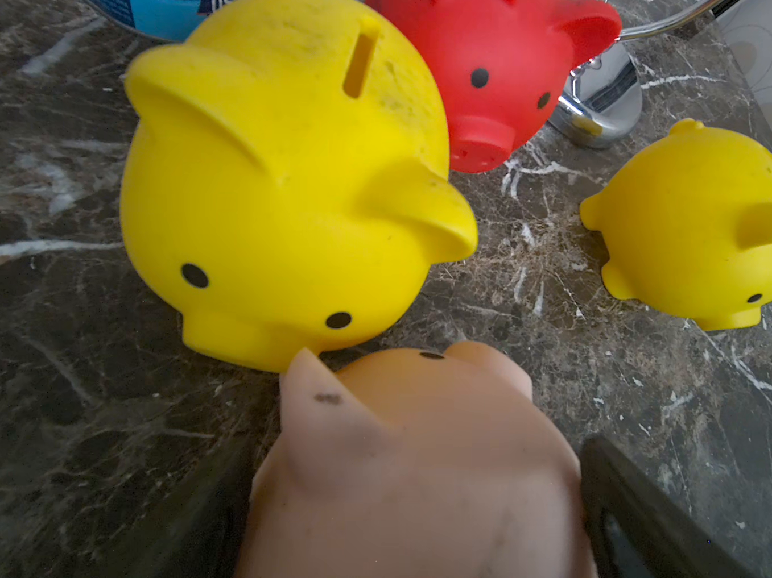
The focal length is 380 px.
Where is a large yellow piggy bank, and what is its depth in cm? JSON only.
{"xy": [294, 211], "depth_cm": 9.0}
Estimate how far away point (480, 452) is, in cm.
8.7
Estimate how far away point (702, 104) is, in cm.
46.2
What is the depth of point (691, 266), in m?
0.216
